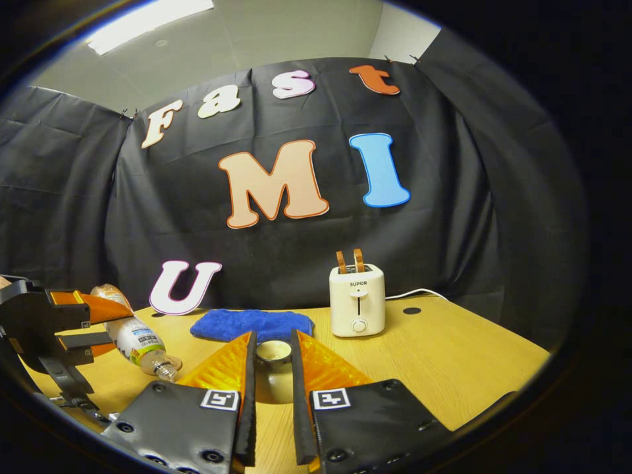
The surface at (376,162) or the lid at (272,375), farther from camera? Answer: The surface at (376,162)
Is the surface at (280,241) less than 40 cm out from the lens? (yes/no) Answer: No
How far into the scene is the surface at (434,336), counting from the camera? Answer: Approximately 35.7 cm
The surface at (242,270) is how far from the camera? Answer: Approximately 74.9 cm
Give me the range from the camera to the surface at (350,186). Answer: Approximately 70.0 cm
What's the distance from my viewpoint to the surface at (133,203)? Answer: Approximately 76.7 cm
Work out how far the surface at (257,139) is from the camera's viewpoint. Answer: Approximately 75.8 cm
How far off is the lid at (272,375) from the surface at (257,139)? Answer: Approximately 88.3 cm
